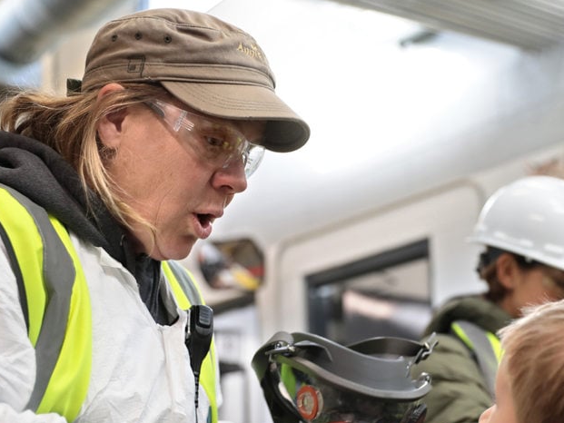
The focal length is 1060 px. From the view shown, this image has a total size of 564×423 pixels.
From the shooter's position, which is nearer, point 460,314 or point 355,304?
point 460,314

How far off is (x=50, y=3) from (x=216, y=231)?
353 centimetres

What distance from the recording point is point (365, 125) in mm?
6955

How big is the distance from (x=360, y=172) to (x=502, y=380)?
5.71 metres

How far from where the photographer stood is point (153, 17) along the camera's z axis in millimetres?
1619

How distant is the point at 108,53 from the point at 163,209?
254mm

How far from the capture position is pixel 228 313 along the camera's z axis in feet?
29.0

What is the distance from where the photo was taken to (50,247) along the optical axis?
55.4 inches

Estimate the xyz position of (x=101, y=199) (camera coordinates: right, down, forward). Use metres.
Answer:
(-0.26, -0.02, 1.57)

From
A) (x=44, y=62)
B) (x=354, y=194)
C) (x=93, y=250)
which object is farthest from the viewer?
(x=354, y=194)

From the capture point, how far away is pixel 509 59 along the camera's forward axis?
5987 millimetres

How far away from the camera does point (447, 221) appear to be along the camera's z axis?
6.39m

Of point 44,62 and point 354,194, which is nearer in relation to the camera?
point 44,62

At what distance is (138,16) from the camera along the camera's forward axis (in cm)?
164

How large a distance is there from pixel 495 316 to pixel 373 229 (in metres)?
4.46

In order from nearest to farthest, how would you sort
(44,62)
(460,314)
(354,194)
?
(460,314) → (44,62) → (354,194)

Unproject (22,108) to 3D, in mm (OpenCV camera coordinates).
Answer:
(-398, -159, 1677)

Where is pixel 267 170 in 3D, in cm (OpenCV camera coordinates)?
(-10, -30, 766)

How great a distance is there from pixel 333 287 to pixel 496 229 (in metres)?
4.92

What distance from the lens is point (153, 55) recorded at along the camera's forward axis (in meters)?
1.60

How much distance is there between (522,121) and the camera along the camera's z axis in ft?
19.3

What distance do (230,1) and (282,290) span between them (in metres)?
4.42
